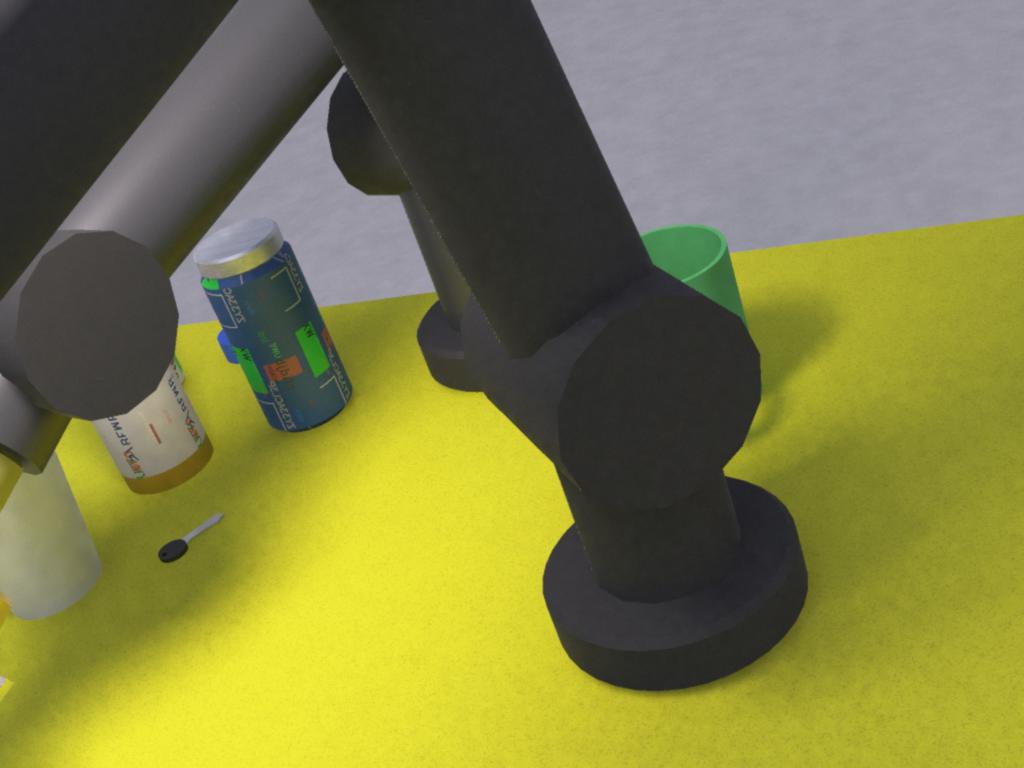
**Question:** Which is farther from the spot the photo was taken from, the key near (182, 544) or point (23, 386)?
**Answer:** the key near (182, 544)

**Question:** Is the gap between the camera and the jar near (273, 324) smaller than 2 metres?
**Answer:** yes

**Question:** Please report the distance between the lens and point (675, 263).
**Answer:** 0.85 metres

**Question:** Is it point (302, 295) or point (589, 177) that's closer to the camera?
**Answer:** point (589, 177)

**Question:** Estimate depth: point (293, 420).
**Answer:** 0.97 metres

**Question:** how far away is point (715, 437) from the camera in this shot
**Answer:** 0.60 metres

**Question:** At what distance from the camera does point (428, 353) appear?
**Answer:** 0.95 metres

